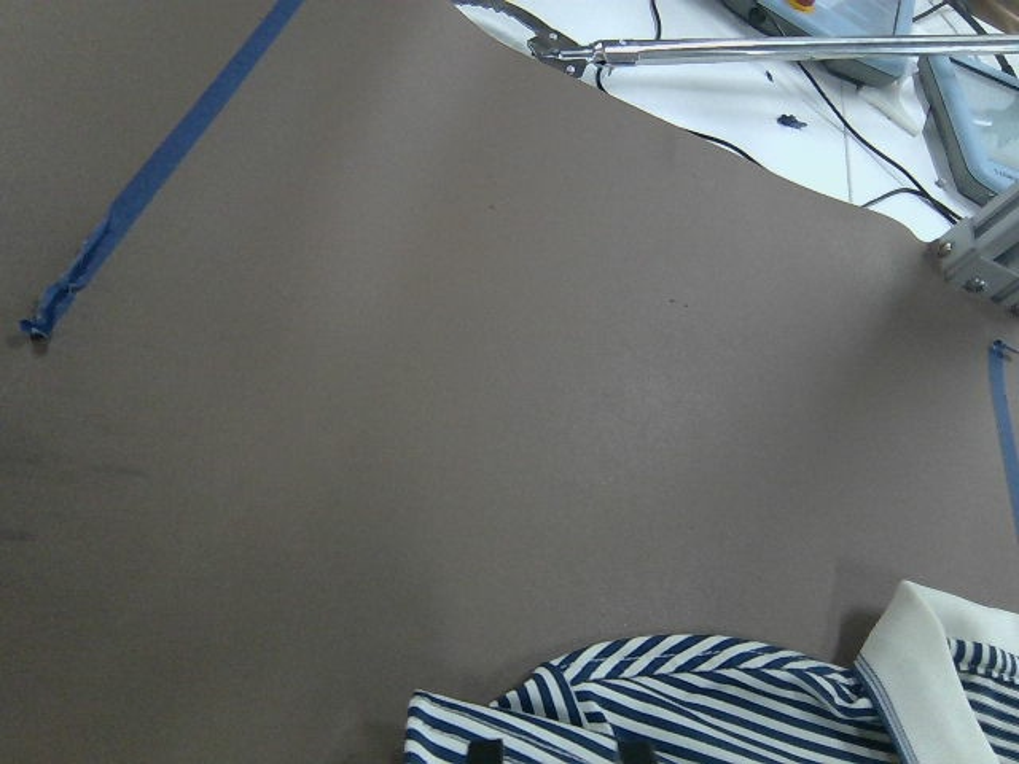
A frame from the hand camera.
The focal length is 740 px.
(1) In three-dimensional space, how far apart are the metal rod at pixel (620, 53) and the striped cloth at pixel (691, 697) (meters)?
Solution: 0.484 m
